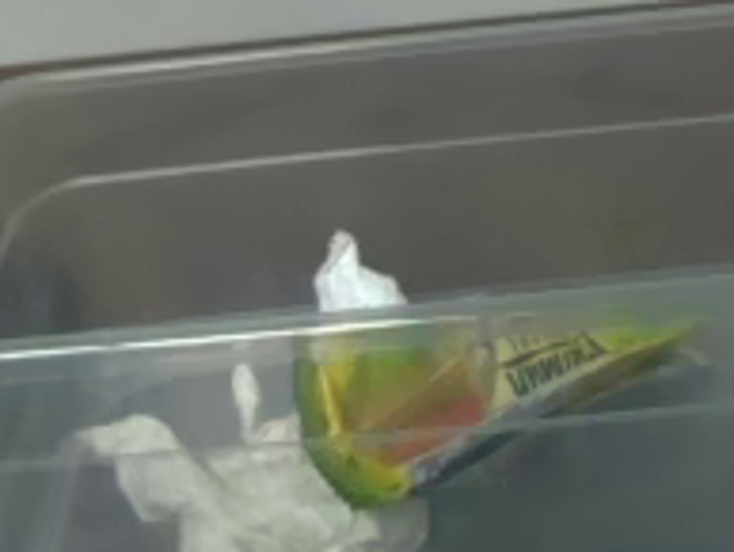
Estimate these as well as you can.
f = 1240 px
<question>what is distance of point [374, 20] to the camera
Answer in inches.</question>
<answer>It's 24.3 inches away.</answer>
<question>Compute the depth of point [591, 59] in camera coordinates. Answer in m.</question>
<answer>Roughly 0.350 metres.</answer>
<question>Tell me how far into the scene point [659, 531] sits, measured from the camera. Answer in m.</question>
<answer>The camera is 0.289 metres from point [659, 531].</answer>
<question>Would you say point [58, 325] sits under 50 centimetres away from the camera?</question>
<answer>Yes</answer>
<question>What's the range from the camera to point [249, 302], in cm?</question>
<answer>Point [249, 302] sits about 38.4 centimetres away.</answer>
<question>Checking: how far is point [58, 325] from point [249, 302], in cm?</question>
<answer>About 6.2 centimetres apart.</answer>
